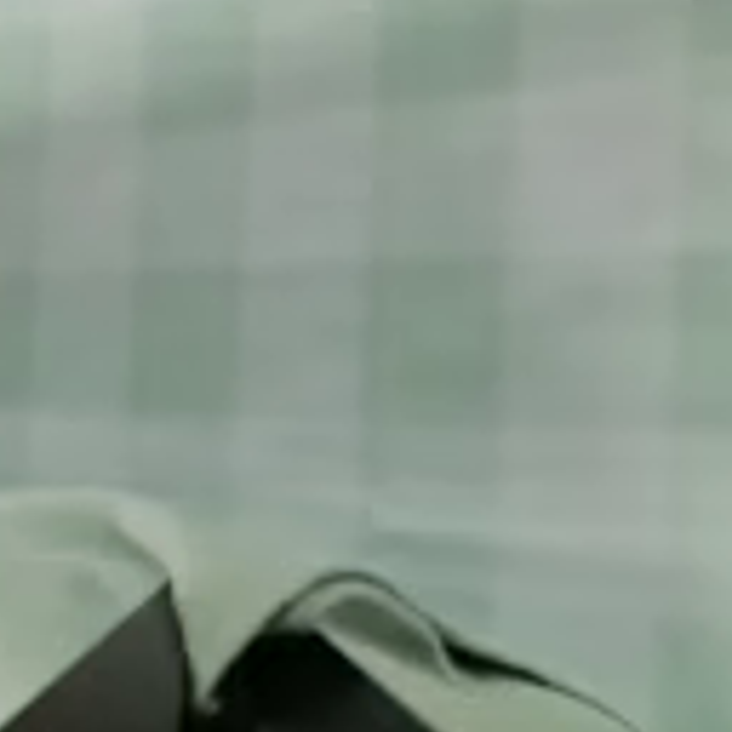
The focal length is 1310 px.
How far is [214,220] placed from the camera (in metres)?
0.363

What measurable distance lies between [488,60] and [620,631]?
136 millimetres

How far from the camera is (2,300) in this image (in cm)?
40.6

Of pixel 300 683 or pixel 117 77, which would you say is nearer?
pixel 300 683

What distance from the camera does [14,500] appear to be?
39.2 cm

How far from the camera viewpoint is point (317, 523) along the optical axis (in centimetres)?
33.9

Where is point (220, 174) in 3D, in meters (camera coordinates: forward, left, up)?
(0.363, 0.040, 0.053)

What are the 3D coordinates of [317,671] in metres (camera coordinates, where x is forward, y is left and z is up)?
(0.156, 0.006, -0.036)

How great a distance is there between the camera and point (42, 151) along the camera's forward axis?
1.314 feet

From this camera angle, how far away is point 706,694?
0.286 meters

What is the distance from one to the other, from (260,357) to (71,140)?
0.101 m

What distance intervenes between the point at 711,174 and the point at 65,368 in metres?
0.195

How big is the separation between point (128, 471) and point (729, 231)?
17.8 cm

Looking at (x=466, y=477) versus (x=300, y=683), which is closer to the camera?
(x=300, y=683)

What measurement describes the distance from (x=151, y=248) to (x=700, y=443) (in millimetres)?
165

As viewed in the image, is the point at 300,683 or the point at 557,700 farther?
the point at 557,700

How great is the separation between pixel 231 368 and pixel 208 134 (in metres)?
0.067

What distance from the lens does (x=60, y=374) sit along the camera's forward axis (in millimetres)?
390

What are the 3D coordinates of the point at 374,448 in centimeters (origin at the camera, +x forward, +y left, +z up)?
(33.2, -0.2, -2.1)

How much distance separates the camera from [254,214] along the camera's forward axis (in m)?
0.356

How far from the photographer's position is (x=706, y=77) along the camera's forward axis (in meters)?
0.293
